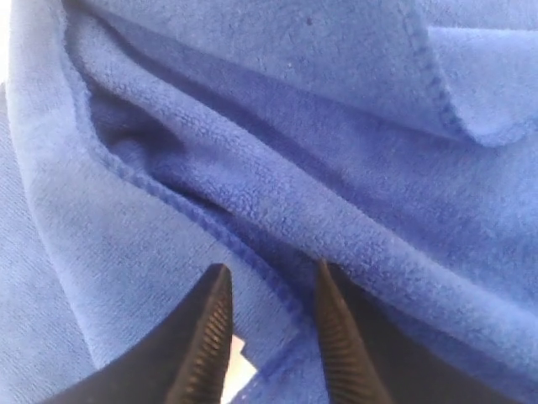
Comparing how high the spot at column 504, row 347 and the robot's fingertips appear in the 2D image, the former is lower.
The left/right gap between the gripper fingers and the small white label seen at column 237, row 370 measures 1 cm to the left.
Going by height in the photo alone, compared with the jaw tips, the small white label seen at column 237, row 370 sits lower.
